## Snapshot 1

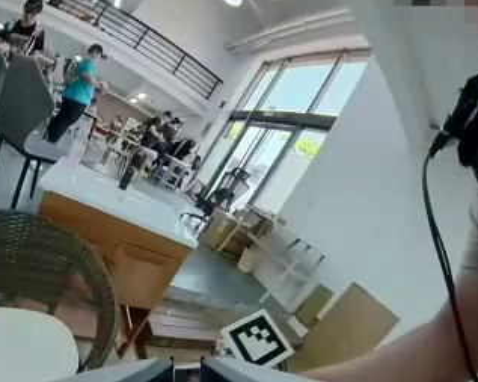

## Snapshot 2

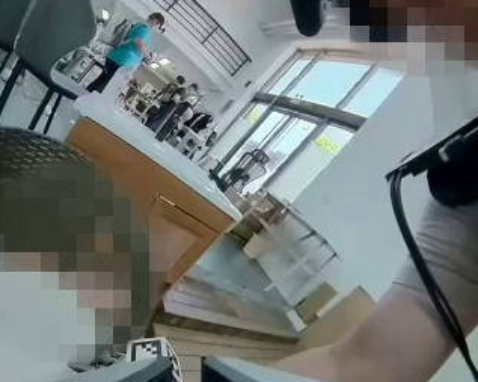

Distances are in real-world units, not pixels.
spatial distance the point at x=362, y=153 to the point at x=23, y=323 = 358 centimetres
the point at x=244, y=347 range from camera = 131 centimetres
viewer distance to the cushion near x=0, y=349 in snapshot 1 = 28 centimetres
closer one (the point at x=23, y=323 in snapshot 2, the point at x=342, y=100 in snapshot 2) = the point at x=23, y=323 in snapshot 2
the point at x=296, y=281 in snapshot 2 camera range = 239 centimetres
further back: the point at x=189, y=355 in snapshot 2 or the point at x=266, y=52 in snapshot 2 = the point at x=266, y=52 in snapshot 2
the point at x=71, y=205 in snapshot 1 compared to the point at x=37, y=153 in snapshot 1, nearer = the point at x=71, y=205 in snapshot 1
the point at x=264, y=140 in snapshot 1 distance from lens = 489 centimetres
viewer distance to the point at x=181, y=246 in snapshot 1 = 84 centimetres
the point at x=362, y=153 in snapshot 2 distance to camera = 307 centimetres
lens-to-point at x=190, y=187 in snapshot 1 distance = 515 centimetres
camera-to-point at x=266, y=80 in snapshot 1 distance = 591 centimetres
